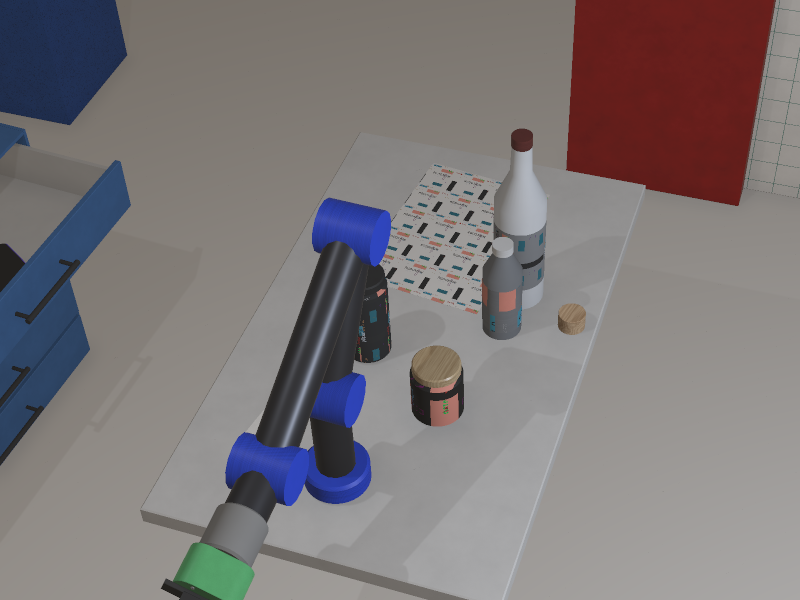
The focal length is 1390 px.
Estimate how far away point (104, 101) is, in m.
3.688
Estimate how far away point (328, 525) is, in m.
1.819
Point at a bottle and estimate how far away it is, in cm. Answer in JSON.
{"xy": [523, 216], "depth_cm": 195.2}
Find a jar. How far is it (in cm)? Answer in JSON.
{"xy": [437, 386], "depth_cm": 186.7}
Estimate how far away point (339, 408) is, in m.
1.710
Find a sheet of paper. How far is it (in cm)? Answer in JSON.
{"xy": [443, 238], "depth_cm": 220.1}
